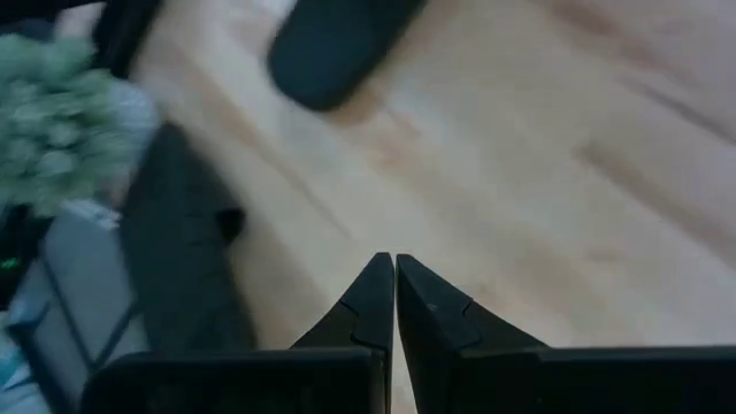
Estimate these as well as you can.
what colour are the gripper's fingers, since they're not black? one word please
black
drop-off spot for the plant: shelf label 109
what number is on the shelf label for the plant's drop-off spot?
shelf label 109
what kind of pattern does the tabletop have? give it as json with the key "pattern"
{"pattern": "wood grain"}
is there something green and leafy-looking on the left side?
yes, there's a pale green plant-like thing on the left.
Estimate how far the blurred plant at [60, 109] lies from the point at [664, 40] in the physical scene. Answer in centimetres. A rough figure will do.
40
